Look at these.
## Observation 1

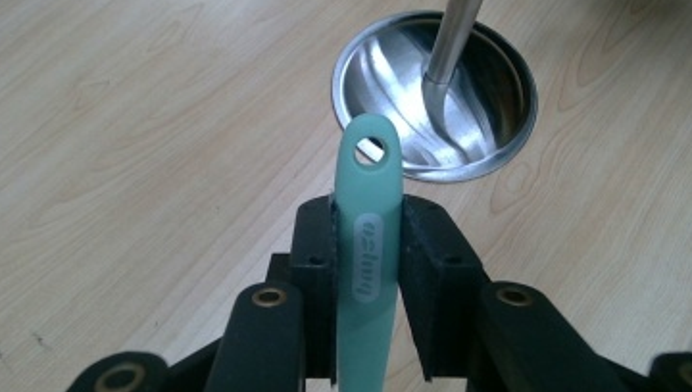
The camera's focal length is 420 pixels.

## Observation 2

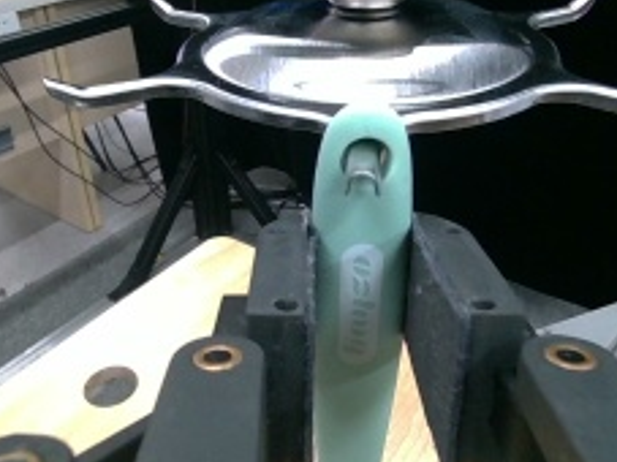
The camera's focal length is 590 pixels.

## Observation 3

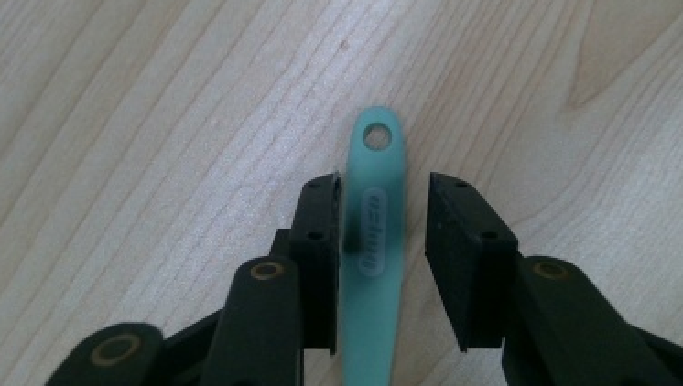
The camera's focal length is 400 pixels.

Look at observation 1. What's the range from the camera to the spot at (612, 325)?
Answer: 10.0 inches from the camera.
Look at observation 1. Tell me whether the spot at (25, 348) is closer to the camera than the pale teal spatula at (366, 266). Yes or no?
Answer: No.
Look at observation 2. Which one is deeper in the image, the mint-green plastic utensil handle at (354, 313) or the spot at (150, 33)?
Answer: I'd go with the spot at (150, 33).
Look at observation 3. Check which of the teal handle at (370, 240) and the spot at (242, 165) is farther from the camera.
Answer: the spot at (242, 165)
